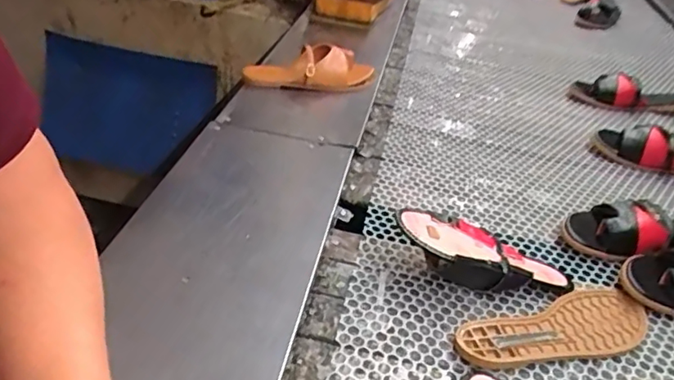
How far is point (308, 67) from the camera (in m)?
1.005
